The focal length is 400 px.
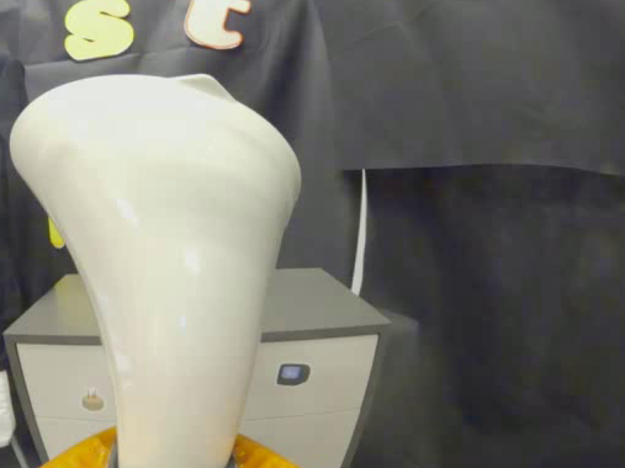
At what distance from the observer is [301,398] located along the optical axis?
14.76 inches

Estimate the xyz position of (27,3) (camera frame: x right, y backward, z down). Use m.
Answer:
(-0.560, -0.579, -0.650)

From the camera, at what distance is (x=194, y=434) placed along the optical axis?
0.298 ft

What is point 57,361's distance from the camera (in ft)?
0.93

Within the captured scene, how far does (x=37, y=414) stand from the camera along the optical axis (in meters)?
0.28

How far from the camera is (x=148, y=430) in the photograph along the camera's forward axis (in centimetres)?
8.8

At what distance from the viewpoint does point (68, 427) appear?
0.953 ft

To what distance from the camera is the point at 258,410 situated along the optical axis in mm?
360

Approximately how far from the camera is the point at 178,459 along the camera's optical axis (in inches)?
3.40

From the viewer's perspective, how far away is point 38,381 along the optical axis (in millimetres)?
278

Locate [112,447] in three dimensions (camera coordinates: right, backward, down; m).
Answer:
(-0.057, -0.095, 0.077)

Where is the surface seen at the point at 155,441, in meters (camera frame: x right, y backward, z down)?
(-0.038, -0.087, 0.064)
